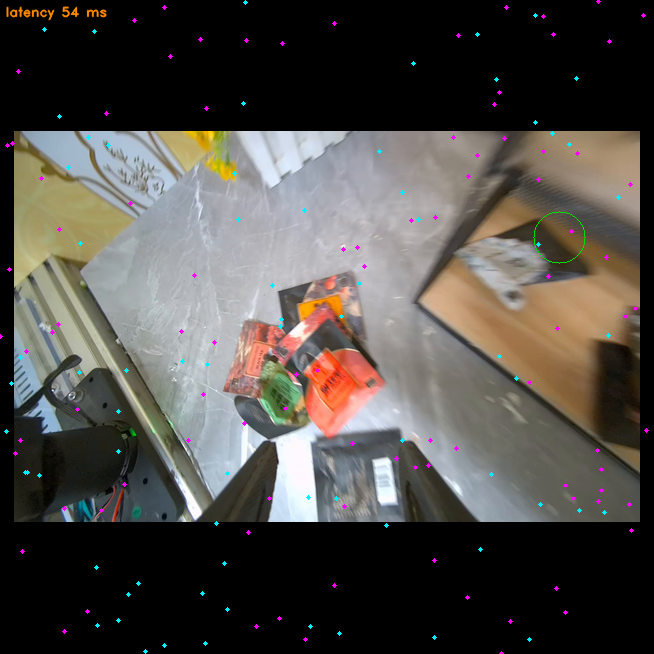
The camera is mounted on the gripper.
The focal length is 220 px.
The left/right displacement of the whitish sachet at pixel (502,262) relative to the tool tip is 170mm to the right.
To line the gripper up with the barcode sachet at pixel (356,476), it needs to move 21mm to the right.
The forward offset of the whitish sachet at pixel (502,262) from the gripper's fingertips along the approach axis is 166mm.
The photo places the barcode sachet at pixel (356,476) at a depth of 212mm.
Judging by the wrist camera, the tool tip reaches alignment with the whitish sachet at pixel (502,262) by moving up.
